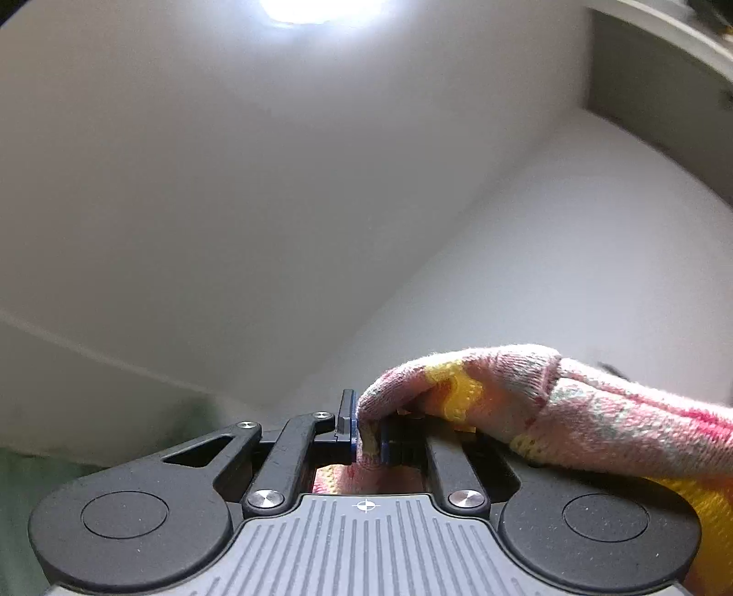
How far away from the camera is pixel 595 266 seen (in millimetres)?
1607

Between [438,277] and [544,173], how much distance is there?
3.355ft

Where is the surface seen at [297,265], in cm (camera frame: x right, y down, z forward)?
(-25.6, -20.0, 135.7)

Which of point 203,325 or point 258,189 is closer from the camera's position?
point 258,189

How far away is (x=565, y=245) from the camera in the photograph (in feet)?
5.586

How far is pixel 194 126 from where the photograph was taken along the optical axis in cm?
77.5

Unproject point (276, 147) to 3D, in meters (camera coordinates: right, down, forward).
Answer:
(-0.266, -0.526, 0.977)

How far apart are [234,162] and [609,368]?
183.5cm

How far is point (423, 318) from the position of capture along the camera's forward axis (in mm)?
1811

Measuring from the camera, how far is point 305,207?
1205 mm

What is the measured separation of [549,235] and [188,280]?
1.819 metres

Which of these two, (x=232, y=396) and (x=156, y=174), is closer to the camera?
(x=156, y=174)

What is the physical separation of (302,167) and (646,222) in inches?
79.12

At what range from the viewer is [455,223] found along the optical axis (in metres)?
1.853

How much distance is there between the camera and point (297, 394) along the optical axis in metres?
1.863

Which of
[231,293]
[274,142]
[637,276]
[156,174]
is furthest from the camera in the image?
[637,276]

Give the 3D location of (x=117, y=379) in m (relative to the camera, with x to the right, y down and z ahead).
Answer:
(-0.947, 0.244, 1.090)

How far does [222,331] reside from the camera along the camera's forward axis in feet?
4.308

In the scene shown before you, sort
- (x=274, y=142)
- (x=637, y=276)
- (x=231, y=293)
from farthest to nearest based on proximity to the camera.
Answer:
(x=637, y=276)
(x=231, y=293)
(x=274, y=142)

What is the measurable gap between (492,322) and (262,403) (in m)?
1.272

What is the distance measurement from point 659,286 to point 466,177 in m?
1.284

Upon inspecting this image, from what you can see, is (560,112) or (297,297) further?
(560,112)

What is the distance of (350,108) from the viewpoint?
1.034m
